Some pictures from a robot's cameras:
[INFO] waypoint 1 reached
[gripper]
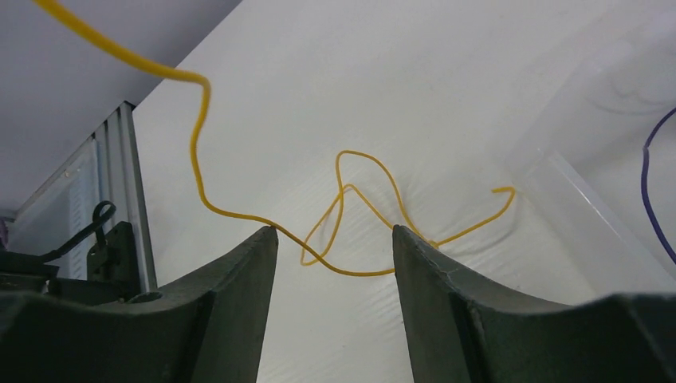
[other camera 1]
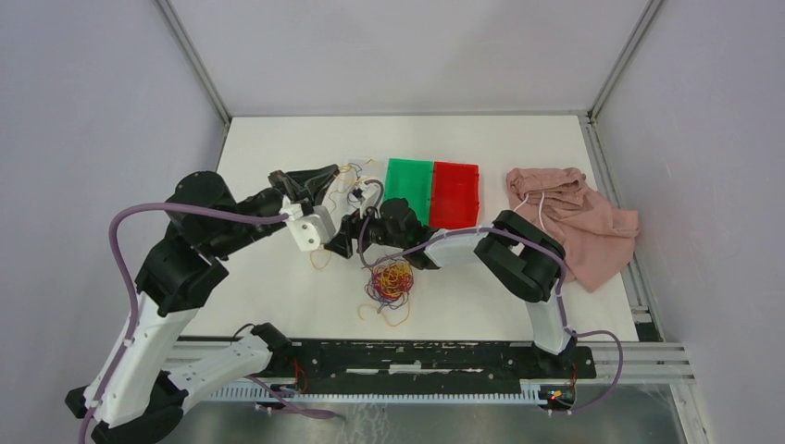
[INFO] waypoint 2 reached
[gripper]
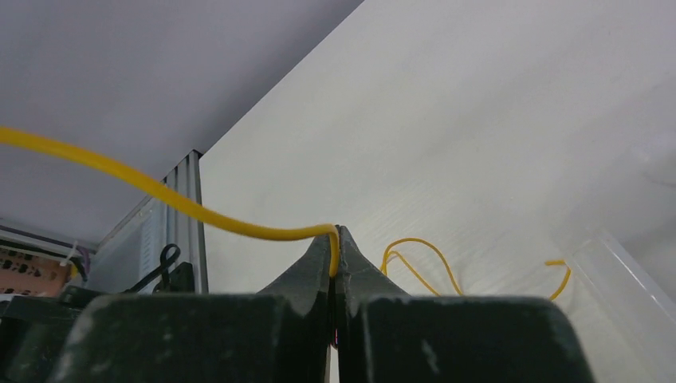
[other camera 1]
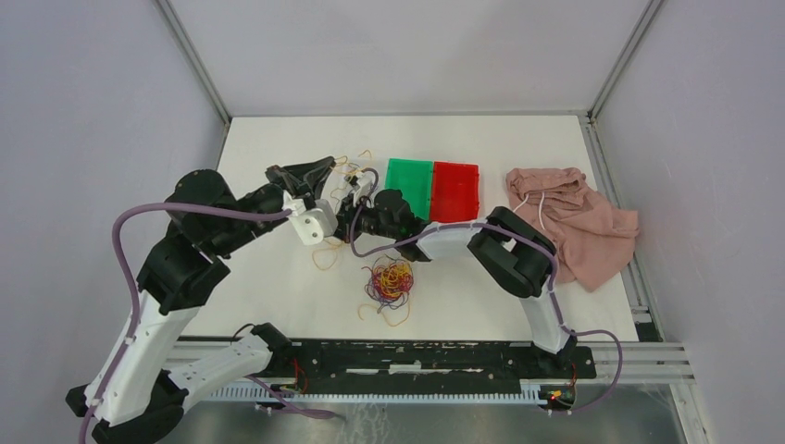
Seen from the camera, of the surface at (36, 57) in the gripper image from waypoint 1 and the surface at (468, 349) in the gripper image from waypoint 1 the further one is the surface at (36, 57) in the gripper image from waypoint 1.
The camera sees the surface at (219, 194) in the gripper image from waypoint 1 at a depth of 330 mm.
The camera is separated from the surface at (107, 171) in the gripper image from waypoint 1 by 455 mm.
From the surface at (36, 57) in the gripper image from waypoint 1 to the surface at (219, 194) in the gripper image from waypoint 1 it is 320 mm.
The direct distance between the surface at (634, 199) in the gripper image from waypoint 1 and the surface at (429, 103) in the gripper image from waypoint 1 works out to 133 mm.
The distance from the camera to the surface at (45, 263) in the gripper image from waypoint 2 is 623 mm.
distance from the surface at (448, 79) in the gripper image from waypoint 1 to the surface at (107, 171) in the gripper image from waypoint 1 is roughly 441 mm
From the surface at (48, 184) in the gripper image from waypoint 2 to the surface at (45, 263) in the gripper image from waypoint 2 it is 192 mm.
